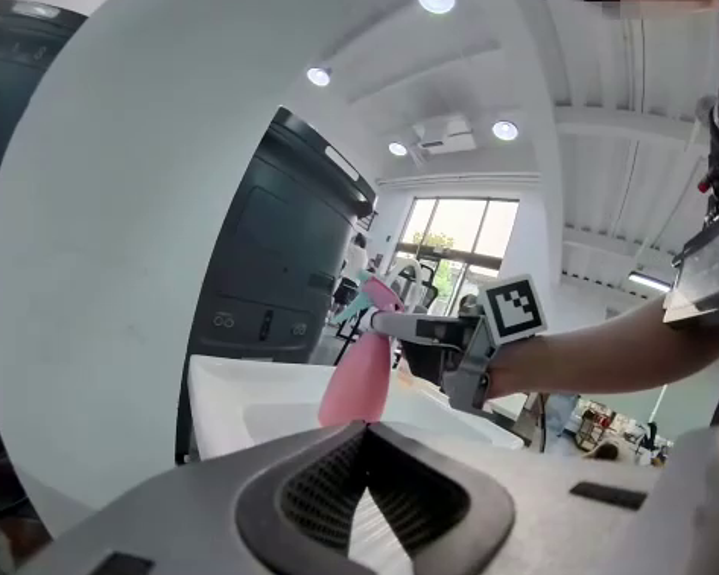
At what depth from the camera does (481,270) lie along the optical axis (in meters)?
5.14

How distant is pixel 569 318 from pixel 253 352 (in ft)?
17.30

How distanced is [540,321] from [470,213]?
247.44 inches

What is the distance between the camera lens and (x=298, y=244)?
594 mm

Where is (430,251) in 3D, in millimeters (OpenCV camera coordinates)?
(1950, -1005, 6153)

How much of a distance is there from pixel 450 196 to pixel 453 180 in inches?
25.37

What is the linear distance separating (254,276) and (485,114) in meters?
5.46

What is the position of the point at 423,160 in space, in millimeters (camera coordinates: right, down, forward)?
(1701, -3497, 5830)

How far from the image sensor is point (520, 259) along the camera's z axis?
4.36 meters

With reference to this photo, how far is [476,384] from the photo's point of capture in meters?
0.22

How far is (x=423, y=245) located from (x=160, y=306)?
6.59m

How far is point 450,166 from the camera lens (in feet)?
17.38

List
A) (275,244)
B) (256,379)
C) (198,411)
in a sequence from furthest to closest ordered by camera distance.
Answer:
(275,244) > (256,379) > (198,411)

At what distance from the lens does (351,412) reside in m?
0.26

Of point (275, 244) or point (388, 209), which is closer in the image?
point (275, 244)

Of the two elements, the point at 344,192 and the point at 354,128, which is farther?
the point at 354,128

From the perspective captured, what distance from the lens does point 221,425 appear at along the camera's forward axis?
0.25m

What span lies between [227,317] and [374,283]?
0.40 meters

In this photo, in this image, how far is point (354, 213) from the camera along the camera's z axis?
0.76m

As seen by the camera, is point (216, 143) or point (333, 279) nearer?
point (216, 143)

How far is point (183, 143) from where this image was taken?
0.486ft

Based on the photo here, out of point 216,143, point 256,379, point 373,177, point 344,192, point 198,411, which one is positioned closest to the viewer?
point 216,143

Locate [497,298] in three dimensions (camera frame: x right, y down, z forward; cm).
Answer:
(14.3, 0.9, 21.6)
